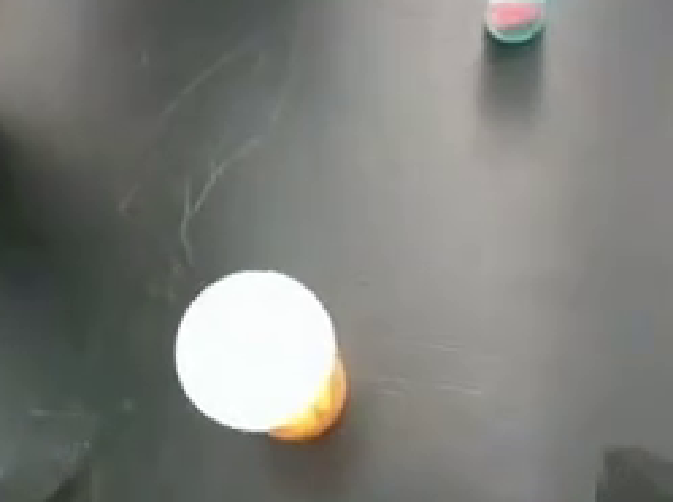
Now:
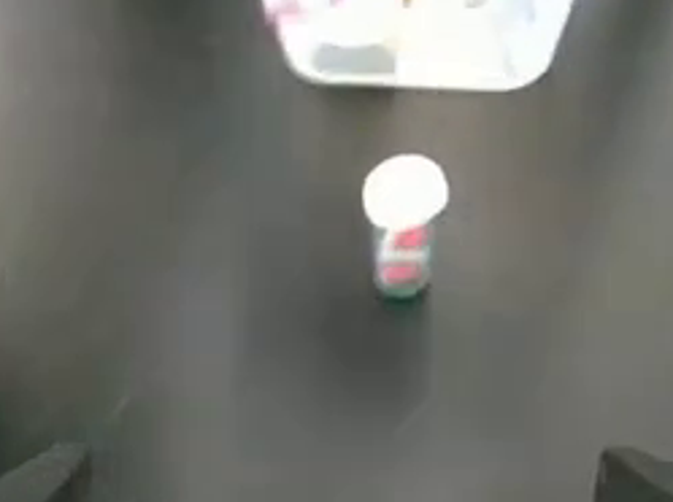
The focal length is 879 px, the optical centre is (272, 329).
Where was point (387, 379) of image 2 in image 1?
[499, 136]
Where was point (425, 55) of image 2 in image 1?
out of view
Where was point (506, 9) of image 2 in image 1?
out of view
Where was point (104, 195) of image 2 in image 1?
out of view
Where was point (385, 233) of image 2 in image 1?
out of view
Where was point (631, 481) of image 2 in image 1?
on the gripper
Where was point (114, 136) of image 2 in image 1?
out of view
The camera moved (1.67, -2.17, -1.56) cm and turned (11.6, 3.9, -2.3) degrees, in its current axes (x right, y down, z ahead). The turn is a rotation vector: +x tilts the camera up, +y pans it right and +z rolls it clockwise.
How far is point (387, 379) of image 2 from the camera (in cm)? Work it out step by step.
Same point in image 1: (499, 136)
Lens distortion: small
Corrected for the turn = (499, 136) rotated by (-11.6, -3.9, 2.3) degrees = (436, 326)
Shift in y = 326 − 379 = -53 px
Pixels from centre = 326 − 329 = -3 px
Depth = (focal length × move down − pixels from centre × move ahead) ÷ shift = (879 × (-2.17) − (-3) × (-1.56)) ÷ (-53) = (-1907.43 − 4.68) ÷ (-53) = -1912.11 ÷ (-53) = 36.1 cm
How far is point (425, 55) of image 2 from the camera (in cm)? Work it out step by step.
Same point in image 1: out of view, so can't triangulate
Depth ≈ 38.6 cm
